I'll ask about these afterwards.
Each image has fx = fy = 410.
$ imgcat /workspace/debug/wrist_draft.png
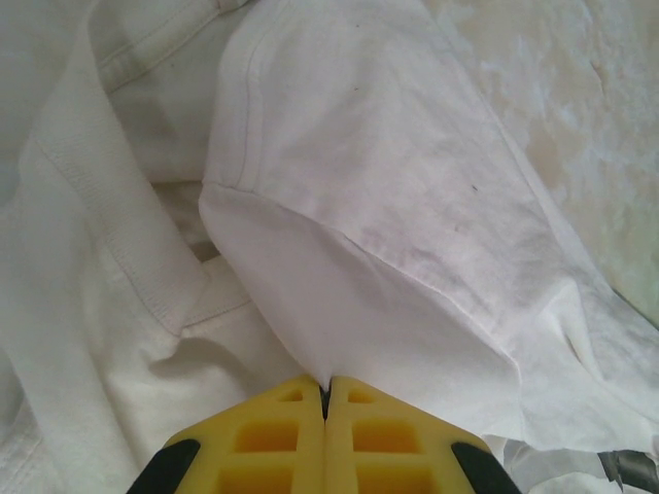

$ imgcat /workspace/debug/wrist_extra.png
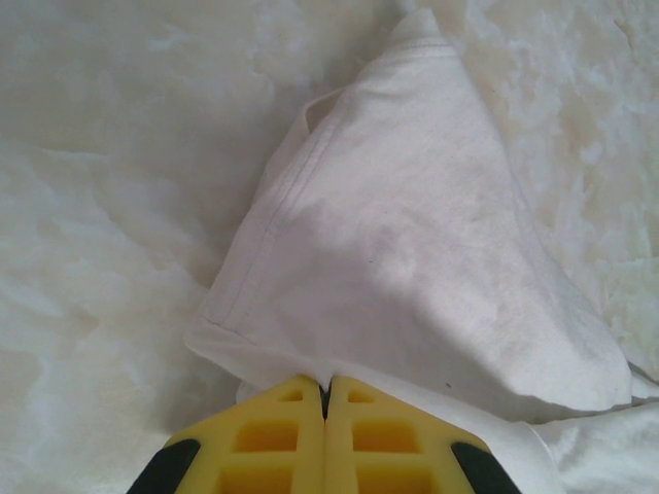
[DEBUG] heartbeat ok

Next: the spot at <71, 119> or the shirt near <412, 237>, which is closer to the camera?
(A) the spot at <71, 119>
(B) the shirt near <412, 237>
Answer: (A) the spot at <71, 119>
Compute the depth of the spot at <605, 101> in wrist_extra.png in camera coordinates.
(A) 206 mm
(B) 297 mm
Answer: (B) 297 mm
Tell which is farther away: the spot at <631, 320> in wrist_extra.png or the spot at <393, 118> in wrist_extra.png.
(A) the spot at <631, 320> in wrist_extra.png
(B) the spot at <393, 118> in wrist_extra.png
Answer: (A) the spot at <631, 320> in wrist_extra.png
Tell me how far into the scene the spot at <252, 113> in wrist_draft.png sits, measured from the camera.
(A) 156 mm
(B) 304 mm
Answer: (A) 156 mm
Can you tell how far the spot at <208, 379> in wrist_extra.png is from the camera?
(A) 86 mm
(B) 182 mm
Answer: (B) 182 mm
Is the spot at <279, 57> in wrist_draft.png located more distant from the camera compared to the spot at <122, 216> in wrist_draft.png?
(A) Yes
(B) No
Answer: (A) Yes
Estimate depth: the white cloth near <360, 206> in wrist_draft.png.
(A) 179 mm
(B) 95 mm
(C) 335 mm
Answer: (A) 179 mm
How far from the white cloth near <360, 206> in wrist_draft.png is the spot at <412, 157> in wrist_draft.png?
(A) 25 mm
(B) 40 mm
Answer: (B) 40 mm
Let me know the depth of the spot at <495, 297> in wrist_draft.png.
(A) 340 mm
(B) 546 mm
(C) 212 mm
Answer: (C) 212 mm
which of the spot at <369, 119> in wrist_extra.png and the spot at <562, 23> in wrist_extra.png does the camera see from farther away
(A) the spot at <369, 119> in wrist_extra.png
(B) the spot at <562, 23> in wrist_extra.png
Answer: (B) the spot at <562, 23> in wrist_extra.png
